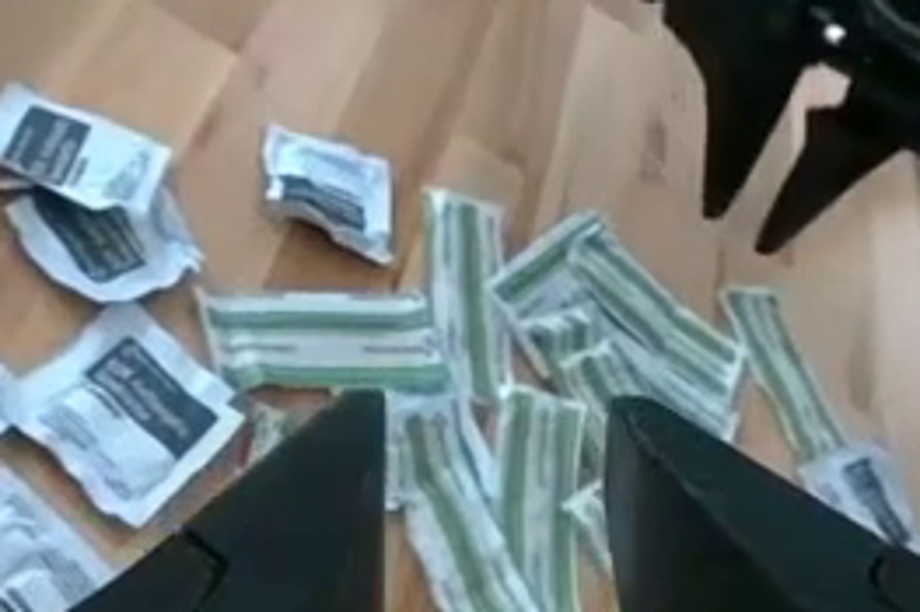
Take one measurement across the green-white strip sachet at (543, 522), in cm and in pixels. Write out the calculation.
Real size ~ 7.5 cm
Edges: (543, 393), (543, 610)
Size in the image = 610 - 393 = 217 px
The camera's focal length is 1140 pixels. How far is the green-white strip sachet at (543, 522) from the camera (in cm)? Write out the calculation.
Depth = focal length * real size / size in the image = 1140 * 7.5 / 217 = 39.4 cm
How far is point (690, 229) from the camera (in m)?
0.50
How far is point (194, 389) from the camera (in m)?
0.33
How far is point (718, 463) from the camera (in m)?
0.09
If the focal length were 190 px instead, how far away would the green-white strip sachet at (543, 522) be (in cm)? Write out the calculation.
Depth = focal length * real size / size in the image = 190 * 7.5 / 217 = 6.6 cm
